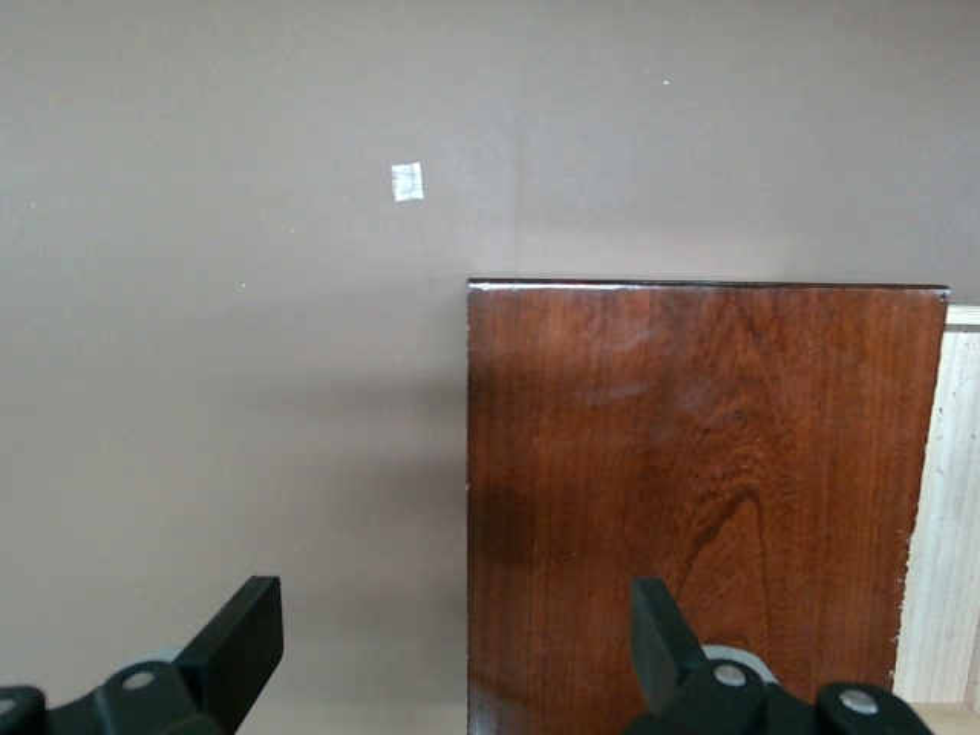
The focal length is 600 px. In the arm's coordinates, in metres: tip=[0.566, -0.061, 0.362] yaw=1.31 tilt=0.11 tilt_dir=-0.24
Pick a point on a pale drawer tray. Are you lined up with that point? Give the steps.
Pale drawer tray: at (950, 506)
Where the gripper would land: (474, 429)
Gap right in the picture ≈ 0.346 m
Gap up in the picture ≈ -0.095 m
Picture right, in the arm's axes = (cos(yaw), sin(yaw)) = (cos(1.31), sin(1.31)) = (0.258, 0.966)
Picture up, in the arm's axes = (-sin(yaw), cos(yaw)) = (-0.966, 0.258)
Move = gap right * picture right + gap up * picture up = 0.346 * (0.258, 0.966) + (-0.095) * (-0.966, 0.258) = (0.181, 0.310) m
Goal = tip + move = (0.566, -0.061) + (0.181, 0.310) = (0.747, 0.249) m
Distance to move = sqrt(0.181^2 + 0.310^2) = 0.359 m
Lined up (within 0.02 m)? 0.359 >= 0.02, so no
